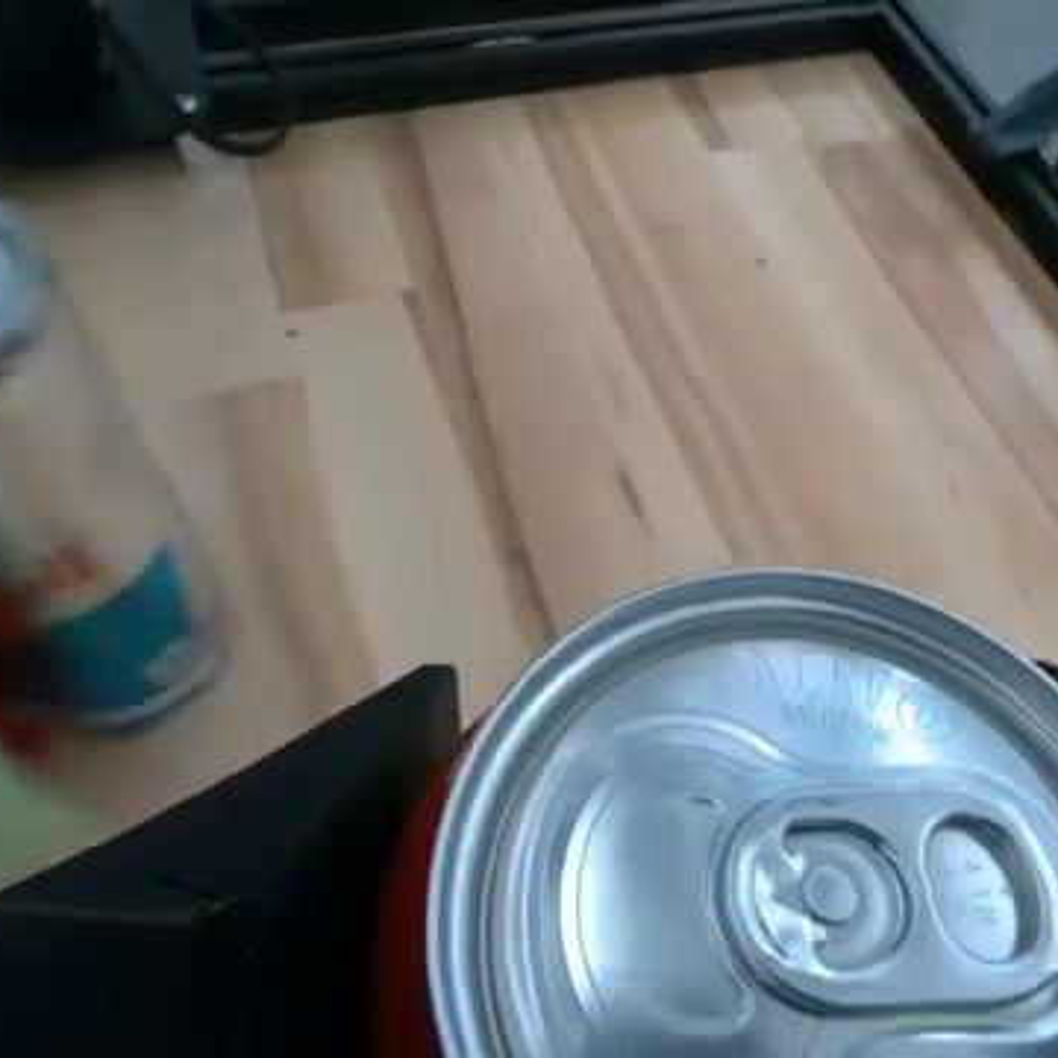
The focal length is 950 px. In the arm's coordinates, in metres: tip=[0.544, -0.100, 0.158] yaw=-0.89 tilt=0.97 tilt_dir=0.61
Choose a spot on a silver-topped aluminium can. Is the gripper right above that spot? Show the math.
Silver-topped aluminium can: at (809, 847)
Where the gripper would land: (747, 698)
Gap right in the picture ~ -0.001 m
Gap up in the picture ~ -0.025 m
Picture right, in the arm's axes = (cos(yaw), sin(yaw)) = (cos(-0.89), sin(-0.89)) = (0.629, -0.777)
Picture up, in the arm's axes = (-sin(yaw), cos(yaw)) = (0.777, 0.629)
Move = gap right * picture right + gap up * picture up = -0.001 * (0.629, -0.777) + (-0.025) * (0.777, 0.629) = (-0.020, -0.015) m
New position = tip + move = (0.544, -0.100) + (-0.020, -0.015) = (0.524, -0.115) m
Length of the move = sqrt((-0.020)**2 + (-0.015)**2) = 0.025 m
Lined up (within 0.02 m)? 0.025 >= 0.02, so no
